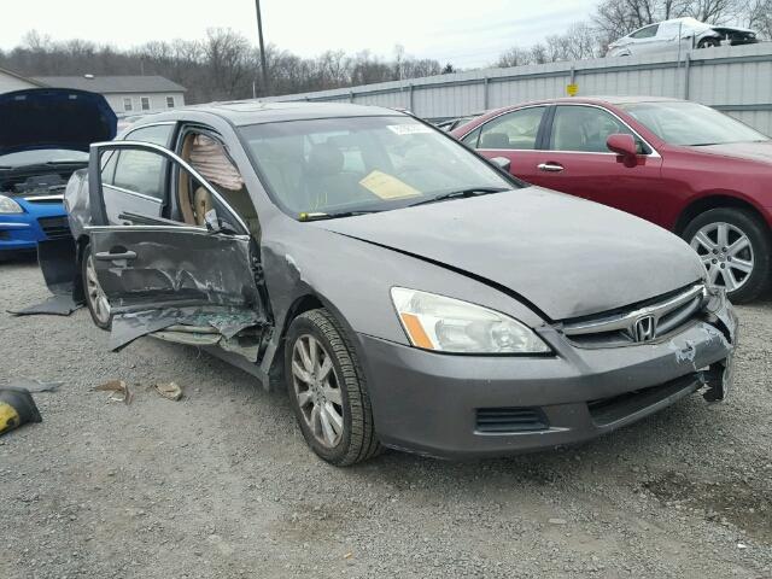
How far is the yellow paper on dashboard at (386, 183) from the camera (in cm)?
368.0
